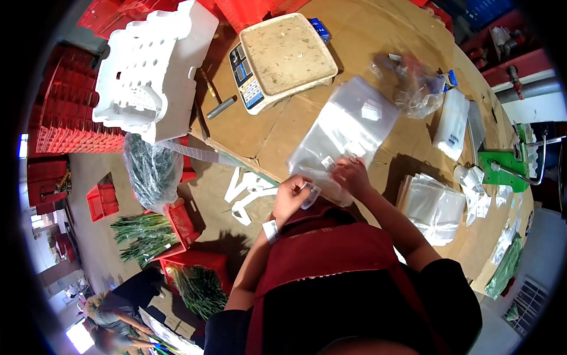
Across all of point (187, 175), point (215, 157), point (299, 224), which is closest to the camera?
point (299, 224)

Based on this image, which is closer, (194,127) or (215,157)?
(194,127)

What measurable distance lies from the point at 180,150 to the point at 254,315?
0.646 metres

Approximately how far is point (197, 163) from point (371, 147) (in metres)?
1.416

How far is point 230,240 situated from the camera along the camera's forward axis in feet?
4.883

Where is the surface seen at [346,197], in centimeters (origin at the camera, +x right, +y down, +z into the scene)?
(14.1, 5.8, 51.1)

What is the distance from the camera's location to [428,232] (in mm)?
488

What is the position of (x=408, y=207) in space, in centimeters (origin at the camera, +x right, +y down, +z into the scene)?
(35.0, 9.5, 49.5)

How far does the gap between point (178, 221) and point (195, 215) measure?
20.5 cm

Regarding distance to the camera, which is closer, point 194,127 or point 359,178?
point 359,178

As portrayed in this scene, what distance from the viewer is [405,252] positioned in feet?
1.135

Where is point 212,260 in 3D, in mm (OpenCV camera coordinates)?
(-679, 659, 1224)

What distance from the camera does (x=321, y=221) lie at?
19.01 inches

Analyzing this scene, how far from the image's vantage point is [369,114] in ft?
1.527

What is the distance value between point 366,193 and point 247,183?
113.2 cm

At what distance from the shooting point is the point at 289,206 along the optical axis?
1.316ft

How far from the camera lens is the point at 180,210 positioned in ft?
4.344

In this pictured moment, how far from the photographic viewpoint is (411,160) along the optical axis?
53.3cm

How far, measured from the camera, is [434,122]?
0.520 m

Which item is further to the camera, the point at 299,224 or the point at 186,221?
the point at 186,221

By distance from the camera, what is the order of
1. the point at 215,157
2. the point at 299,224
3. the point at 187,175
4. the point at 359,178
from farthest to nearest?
the point at 187,175
the point at 215,157
the point at 299,224
the point at 359,178

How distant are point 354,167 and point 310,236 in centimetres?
22.7

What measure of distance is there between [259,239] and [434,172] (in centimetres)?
63.6
